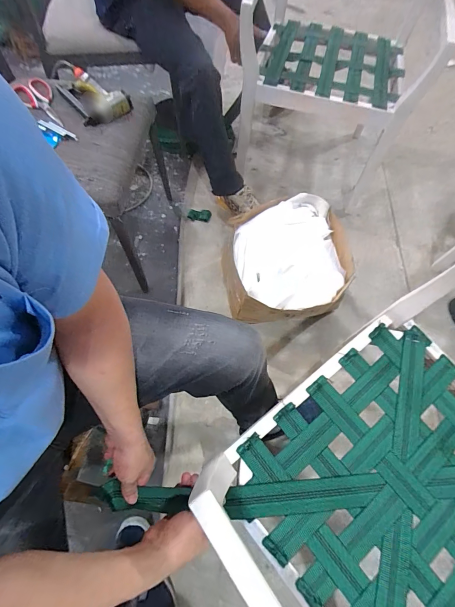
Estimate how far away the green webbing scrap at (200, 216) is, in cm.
130.8
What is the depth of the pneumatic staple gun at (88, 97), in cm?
88.7
